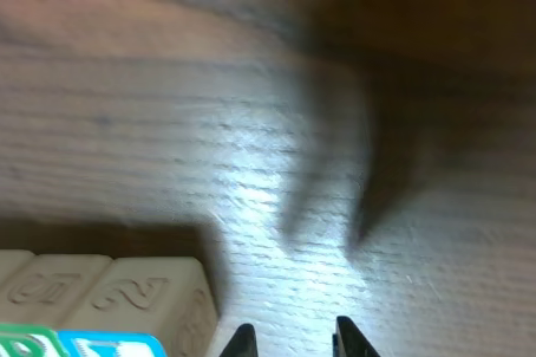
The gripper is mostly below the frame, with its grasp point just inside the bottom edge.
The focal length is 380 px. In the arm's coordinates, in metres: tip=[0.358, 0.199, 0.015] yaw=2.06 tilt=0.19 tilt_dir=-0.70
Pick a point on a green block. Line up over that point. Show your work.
Green block: at (24, 349)
Where the gripper would land: (299, 285)
Gap right in the picture ~ -0.072 m
Gap up in the picture ~ -0.008 m
Picture right, in the arm's axes = (cos(yaw), sin(yaw)) = (cos(2.06), sin(2.06)) = (-0.470, 0.883)
Picture up, in the arm's axes = (-sin(yaw), cos(yaw)) = (-0.883, -0.470)
Move = gap right * picture right + gap up * picture up = -0.072 * (-0.470, 0.883) + (-0.008) * (-0.883, -0.470) = (0.041, -0.060) m
Target = tip + move = (0.358, 0.199) + (0.041, -0.060) = (0.399, 0.139) m
Distance to move = sqrt(0.041**2 + (-0.060)**2) = 0.073 m
Lined up before the move (within 0.02 m)? 0.073 >= 0.02, so no
